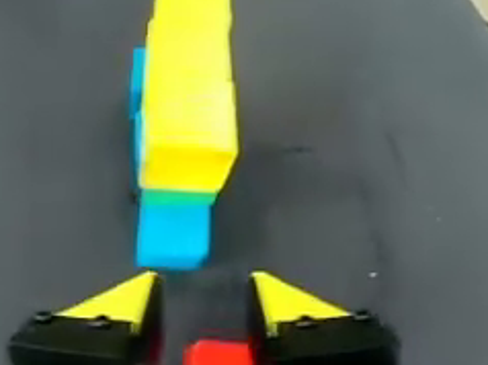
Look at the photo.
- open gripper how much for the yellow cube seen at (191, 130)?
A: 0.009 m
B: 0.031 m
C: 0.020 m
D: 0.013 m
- B
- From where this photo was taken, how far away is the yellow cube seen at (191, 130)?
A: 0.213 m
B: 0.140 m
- B
